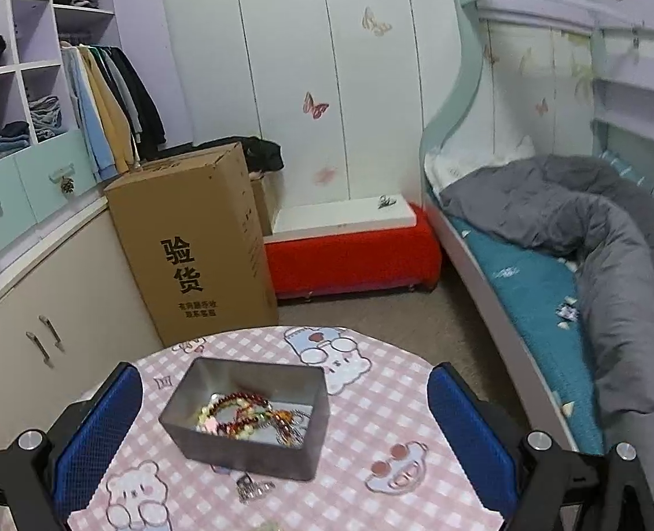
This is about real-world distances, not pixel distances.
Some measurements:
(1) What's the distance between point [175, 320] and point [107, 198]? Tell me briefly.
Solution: 0.54m or so.
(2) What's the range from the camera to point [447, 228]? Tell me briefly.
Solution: About 1.44m from the camera.
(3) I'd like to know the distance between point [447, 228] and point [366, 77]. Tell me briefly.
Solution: 0.78m
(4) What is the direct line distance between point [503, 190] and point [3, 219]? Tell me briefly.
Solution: I'd say 1.75m.
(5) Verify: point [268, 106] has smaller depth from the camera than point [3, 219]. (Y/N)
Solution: N.
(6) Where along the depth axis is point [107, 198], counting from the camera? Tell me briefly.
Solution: 1.02m, roughly.
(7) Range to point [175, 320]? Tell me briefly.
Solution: Around 1.29m.
